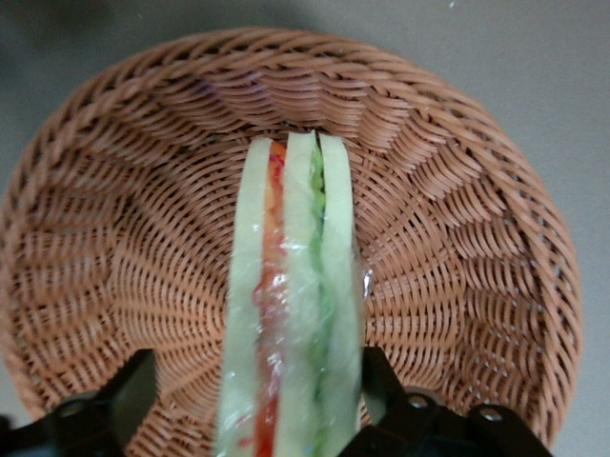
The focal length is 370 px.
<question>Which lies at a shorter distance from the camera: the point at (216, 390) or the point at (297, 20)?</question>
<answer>That would be the point at (297, 20).</answer>
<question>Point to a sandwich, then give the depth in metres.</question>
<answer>(291, 315), 0.146 m</answer>
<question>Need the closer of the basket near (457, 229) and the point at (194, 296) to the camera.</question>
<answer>Closer: the basket near (457, 229)</answer>
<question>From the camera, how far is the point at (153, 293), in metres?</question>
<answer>Approximately 0.231 m.</answer>
